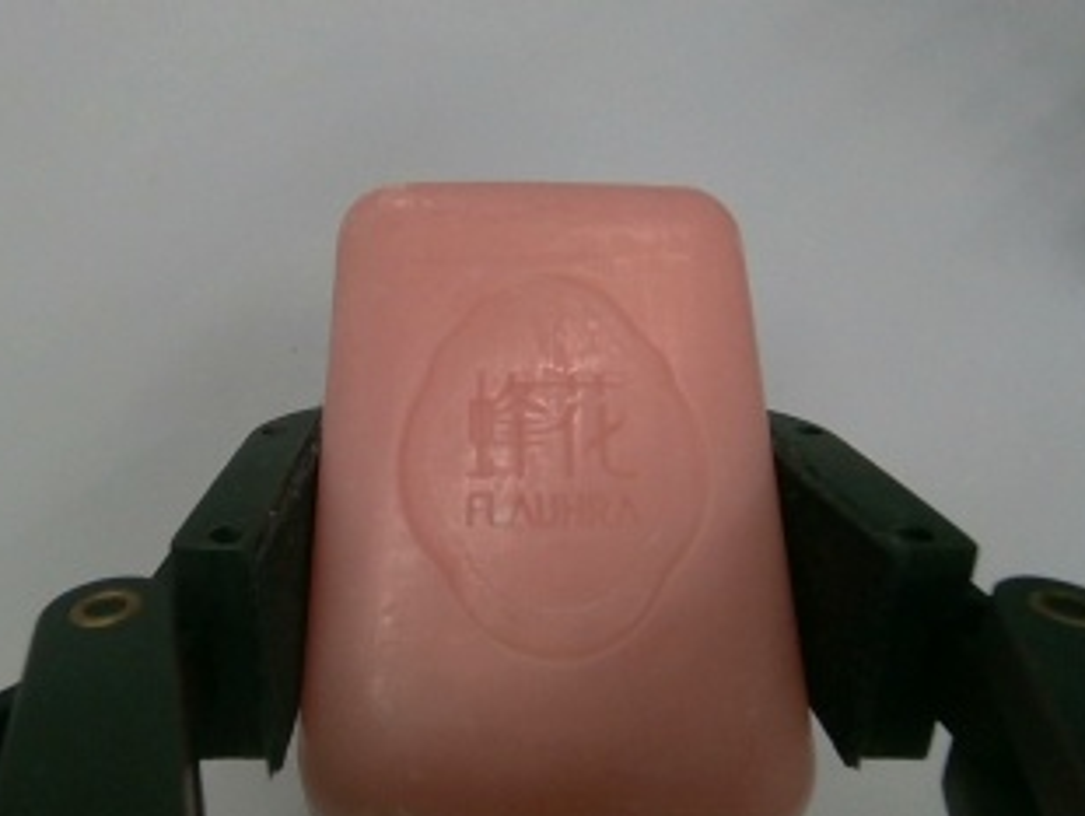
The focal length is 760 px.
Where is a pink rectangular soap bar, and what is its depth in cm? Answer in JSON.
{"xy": [554, 509], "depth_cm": 7.4}
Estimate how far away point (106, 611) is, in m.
0.07
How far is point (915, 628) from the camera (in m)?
0.07
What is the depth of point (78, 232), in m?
0.18
